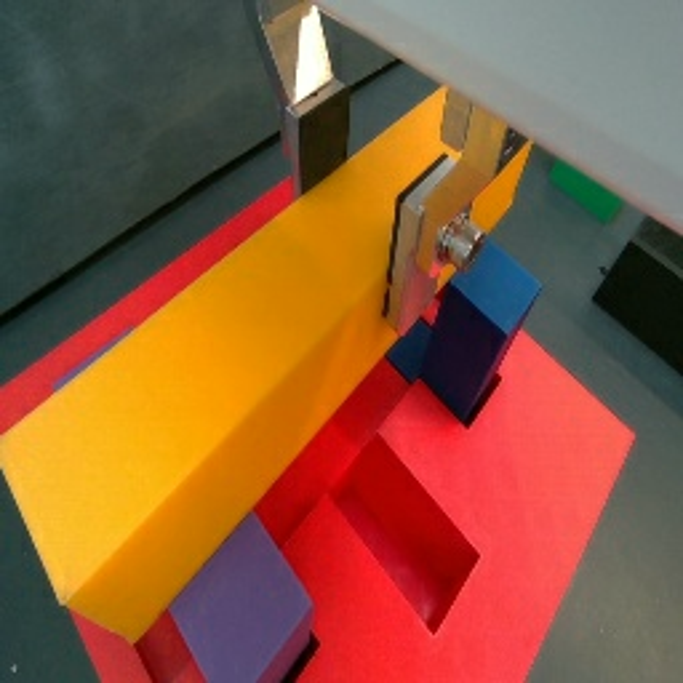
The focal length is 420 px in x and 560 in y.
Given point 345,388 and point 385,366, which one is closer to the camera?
point 345,388

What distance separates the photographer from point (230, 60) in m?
0.35

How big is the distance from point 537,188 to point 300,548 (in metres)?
0.34

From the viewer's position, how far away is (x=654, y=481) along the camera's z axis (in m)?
0.26

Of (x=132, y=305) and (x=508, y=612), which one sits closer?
(x=508, y=612)

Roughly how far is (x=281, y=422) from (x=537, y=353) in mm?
172

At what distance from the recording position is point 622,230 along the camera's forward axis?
365 millimetres

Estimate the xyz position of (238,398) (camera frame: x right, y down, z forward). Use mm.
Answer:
(-23, 10, 101)

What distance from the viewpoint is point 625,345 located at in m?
0.31

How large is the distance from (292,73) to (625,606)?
262 mm

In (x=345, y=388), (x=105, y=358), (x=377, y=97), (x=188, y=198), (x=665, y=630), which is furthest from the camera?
(x=377, y=97)

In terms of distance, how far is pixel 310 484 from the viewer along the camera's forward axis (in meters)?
0.20

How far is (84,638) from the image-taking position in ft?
0.52

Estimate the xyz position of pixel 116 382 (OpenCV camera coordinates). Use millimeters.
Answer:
(-53, 7, 101)

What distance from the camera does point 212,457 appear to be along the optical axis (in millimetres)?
95

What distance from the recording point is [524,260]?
339 mm

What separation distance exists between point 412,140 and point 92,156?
0.25 meters

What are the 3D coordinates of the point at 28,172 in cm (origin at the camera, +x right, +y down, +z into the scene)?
(-20.6, -8.7, 27.8)

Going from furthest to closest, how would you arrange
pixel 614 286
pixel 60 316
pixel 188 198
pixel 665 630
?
pixel 188 198 → pixel 614 286 → pixel 60 316 → pixel 665 630

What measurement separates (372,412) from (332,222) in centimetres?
10.5

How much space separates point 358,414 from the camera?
0.22m

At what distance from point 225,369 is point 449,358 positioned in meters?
0.12

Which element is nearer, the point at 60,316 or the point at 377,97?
the point at 60,316
